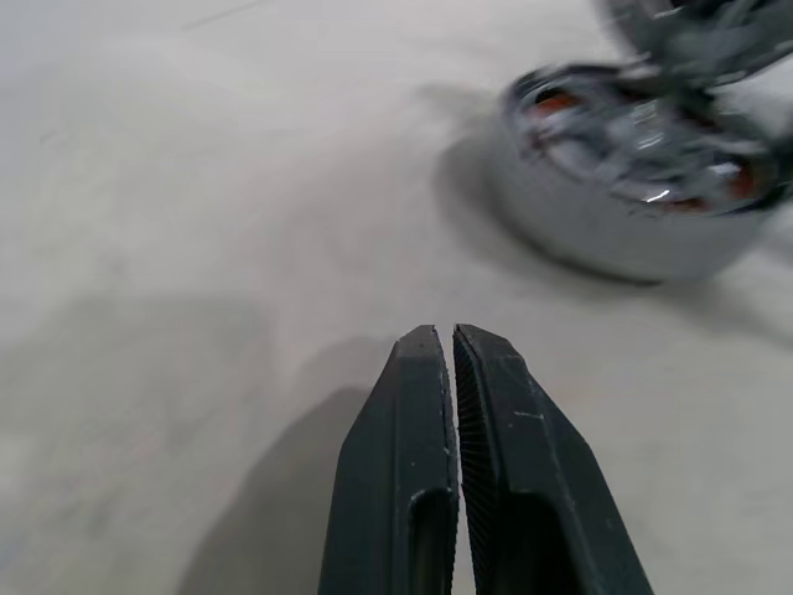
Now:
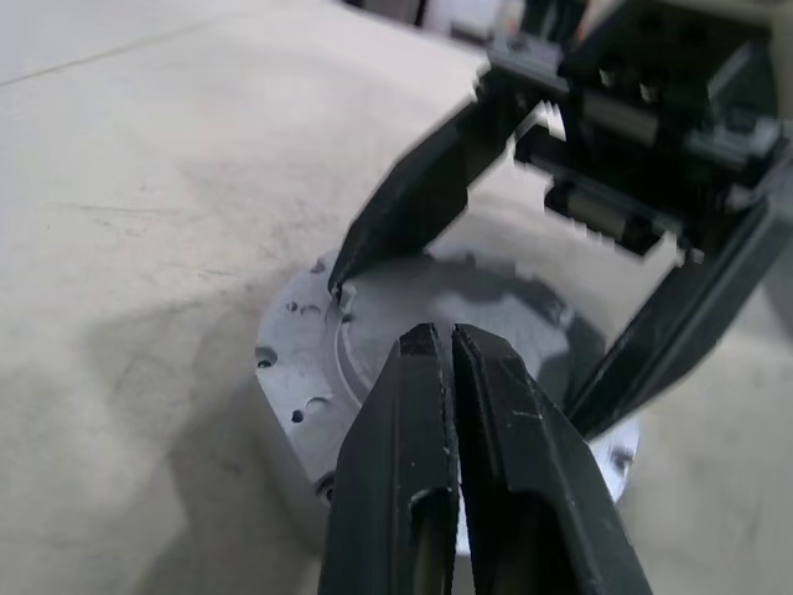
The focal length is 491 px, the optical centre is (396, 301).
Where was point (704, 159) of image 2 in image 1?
out of view
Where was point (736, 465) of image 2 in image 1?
out of view
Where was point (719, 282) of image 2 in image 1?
out of view
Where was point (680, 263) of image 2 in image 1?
out of view
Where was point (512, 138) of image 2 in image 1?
out of view
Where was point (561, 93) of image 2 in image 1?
out of view
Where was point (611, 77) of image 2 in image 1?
out of view
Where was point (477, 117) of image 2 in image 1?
out of view
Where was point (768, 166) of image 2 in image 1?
out of view
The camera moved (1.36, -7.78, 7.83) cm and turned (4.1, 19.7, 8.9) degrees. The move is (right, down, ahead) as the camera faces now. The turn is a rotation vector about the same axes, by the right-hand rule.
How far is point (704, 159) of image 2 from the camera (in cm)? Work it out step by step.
Match in image 1: out of view, so can't triangulate
Depth by eye ~ 11.0 cm
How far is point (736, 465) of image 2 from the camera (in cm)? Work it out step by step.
Match in image 1: out of view, so can't triangulate
Depth by eye ~ 14.8 cm
